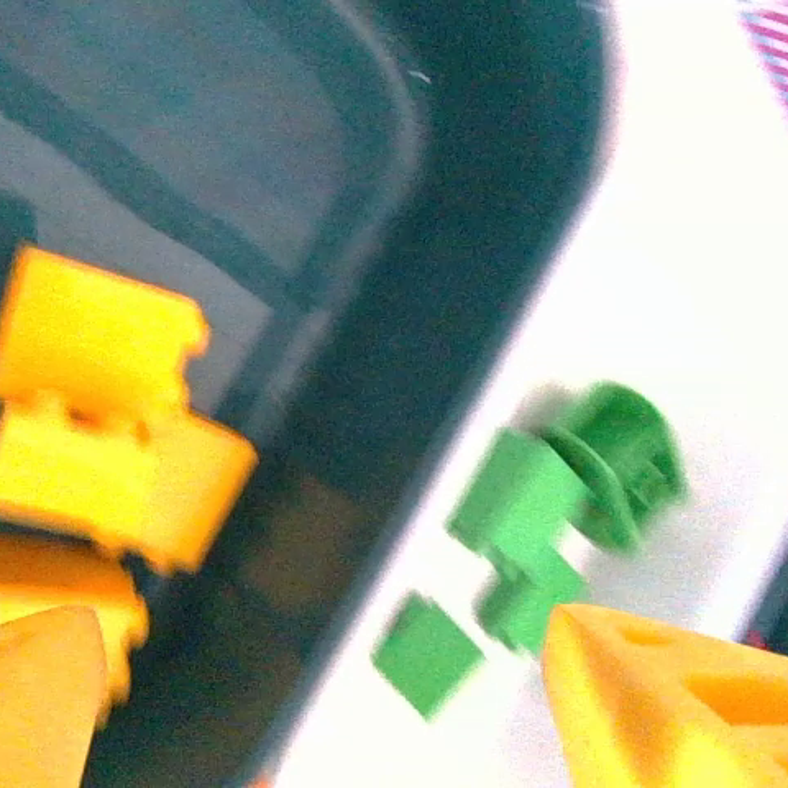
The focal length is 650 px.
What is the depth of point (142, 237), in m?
0.170
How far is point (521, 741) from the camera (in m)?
0.266
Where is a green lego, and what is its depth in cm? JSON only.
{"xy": [427, 655], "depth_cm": 22.7}
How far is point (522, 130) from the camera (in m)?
0.168
